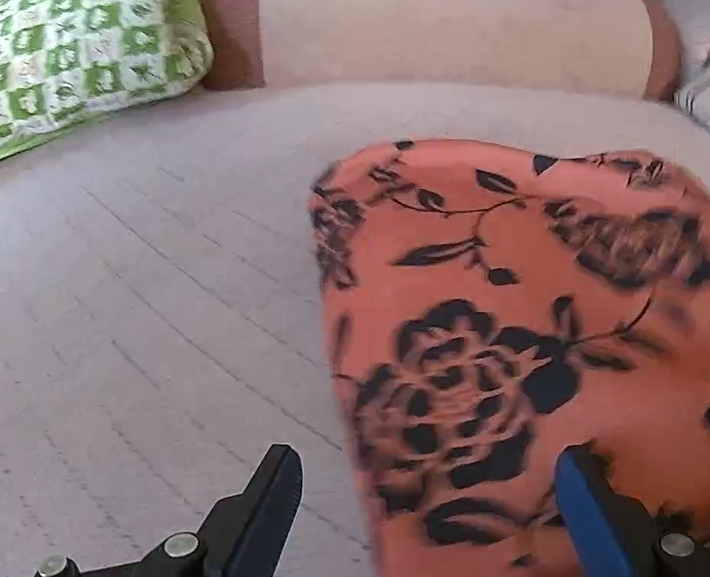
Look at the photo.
Measured point to point, the surface at column 220, row 576 and the surface at column 683, row 433 are 5.5 inches apart.
The depth of the surface at column 349, row 39 is 22.9 inches.
The camera is separated from the surface at column 683, row 433 by 4.6 inches.
